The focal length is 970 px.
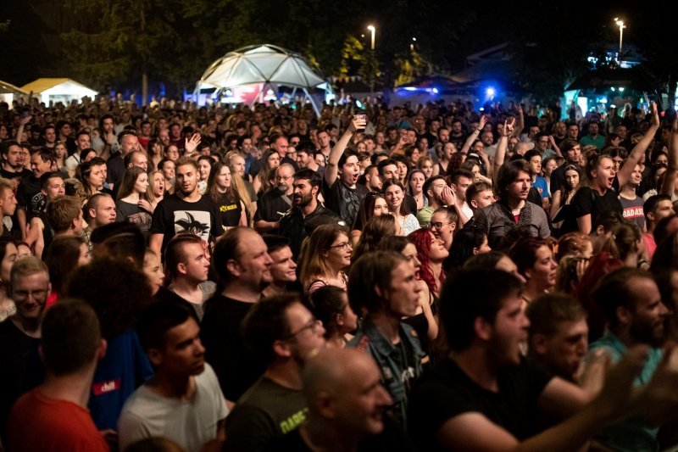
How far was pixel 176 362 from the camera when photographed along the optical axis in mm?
4402

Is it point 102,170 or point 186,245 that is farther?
point 102,170

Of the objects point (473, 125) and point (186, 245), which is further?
point (473, 125)

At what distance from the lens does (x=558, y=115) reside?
100ft

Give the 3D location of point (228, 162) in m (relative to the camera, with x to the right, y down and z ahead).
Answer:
(-1.40, -0.81, 12.32)

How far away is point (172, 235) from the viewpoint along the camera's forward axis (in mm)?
9492

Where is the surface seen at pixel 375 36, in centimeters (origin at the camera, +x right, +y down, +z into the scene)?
(190, -972, 5000)

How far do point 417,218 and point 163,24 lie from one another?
4396 centimetres

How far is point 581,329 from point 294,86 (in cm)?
3215

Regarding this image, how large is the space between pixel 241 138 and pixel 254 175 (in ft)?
6.60

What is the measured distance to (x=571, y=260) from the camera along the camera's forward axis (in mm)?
6629

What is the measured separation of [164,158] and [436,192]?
4.39 m

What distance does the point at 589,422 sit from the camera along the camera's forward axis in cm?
318

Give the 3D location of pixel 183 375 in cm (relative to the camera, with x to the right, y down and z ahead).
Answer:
(-71, 68, 441)

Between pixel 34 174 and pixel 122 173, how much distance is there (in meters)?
1.36

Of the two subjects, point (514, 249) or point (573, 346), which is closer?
point (573, 346)

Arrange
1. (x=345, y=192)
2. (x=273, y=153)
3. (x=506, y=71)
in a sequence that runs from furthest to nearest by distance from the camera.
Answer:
1. (x=506, y=71)
2. (x=273, y=153)
3. (x=345, y=192)

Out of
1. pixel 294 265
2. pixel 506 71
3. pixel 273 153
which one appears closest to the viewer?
pixel 294 265

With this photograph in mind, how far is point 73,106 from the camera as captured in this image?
103ft

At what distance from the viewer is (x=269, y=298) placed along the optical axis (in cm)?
459

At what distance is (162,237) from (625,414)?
685cm

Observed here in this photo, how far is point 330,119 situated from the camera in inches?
922

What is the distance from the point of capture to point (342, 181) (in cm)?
1097
